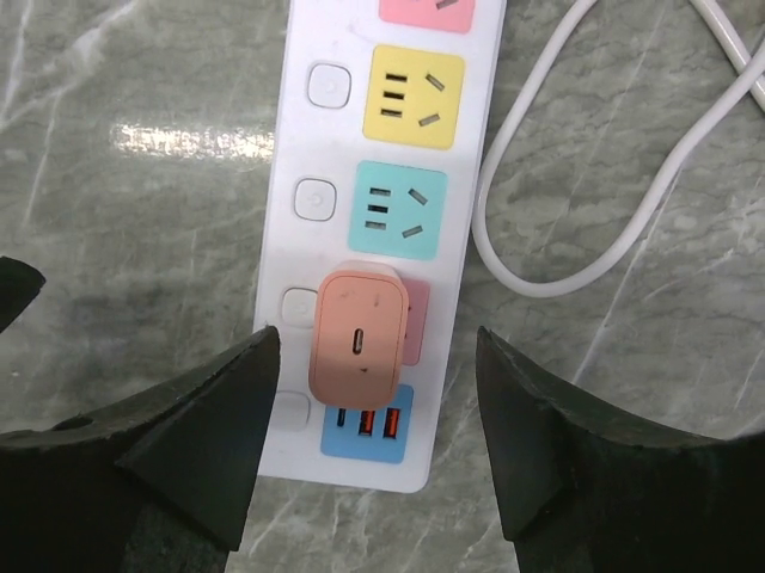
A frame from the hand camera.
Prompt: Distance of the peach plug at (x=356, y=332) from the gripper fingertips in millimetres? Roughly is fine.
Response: 10 mm

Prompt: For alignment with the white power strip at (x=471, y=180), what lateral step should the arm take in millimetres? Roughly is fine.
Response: Right by 35 mm

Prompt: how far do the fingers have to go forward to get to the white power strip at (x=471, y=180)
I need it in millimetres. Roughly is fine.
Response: 62 mm

